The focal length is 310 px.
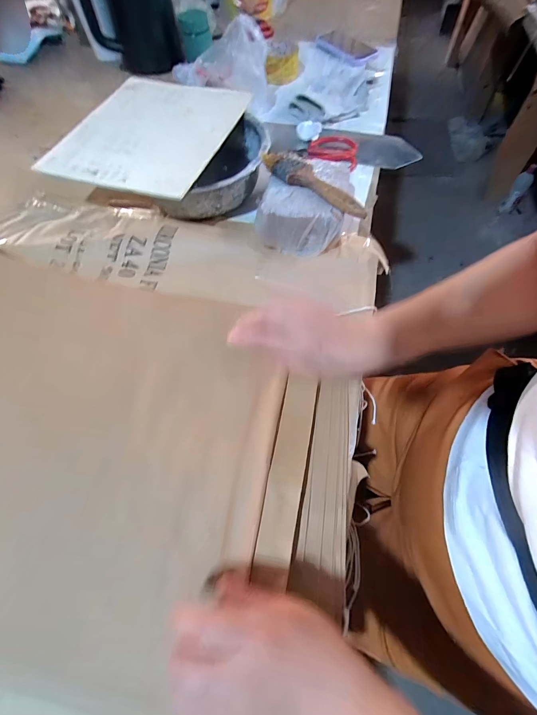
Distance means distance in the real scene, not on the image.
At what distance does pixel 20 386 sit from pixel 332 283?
43.7 centimetres

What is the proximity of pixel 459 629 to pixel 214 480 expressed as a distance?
10.30 inches

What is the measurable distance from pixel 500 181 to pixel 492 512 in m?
1.572

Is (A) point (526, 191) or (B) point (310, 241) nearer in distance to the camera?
(B) point (310, 241)

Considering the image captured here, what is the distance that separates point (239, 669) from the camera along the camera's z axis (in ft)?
0.582

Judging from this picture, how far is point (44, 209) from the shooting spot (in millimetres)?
538

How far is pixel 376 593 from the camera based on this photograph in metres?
0.364

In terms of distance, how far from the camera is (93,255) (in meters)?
0.471

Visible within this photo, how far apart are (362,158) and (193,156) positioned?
0.986 feet

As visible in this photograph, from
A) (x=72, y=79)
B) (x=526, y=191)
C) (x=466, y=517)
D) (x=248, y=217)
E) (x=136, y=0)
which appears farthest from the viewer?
(x=526, y=191)

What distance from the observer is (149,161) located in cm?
44.4

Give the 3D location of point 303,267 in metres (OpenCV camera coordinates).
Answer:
(0.050, -0.130, 0.446)

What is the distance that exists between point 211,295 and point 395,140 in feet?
1.585

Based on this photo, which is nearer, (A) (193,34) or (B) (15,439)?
(B) (15,439)

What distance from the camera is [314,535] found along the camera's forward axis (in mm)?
283

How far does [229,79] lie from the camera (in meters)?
0.629

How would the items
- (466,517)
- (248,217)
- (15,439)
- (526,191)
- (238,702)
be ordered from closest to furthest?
(238,702) < (466,517) < (15,439) < (248,217) < (526,191)

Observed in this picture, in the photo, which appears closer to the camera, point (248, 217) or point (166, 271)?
point (166, 271)

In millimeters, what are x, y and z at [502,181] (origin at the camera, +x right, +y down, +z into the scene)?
(978, -736, 1299)

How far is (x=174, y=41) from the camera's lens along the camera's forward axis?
2.502 ft

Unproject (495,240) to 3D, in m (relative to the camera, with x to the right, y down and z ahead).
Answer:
(0.982, -0.507, 1.346)

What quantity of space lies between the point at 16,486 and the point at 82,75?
1.018 meters

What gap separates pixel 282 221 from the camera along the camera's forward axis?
16.35 inches
